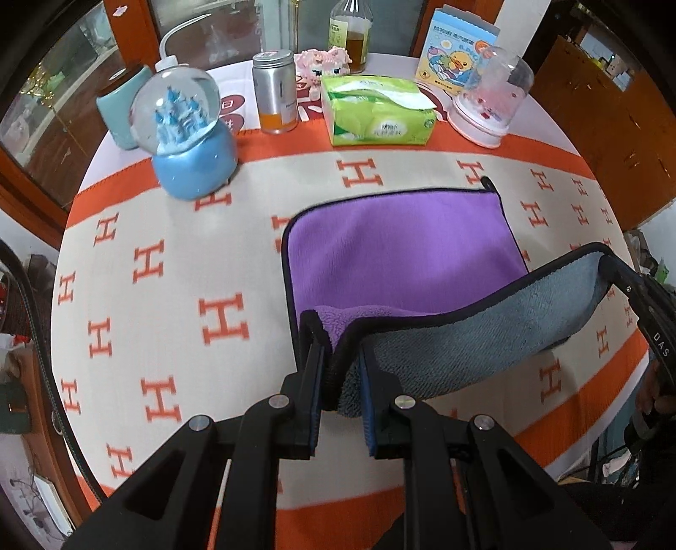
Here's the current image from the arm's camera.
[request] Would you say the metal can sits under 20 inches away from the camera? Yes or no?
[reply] Yes.
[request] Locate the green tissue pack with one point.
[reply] (376, 110)
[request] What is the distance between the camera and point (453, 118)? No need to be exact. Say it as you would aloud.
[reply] Thirteen inches.
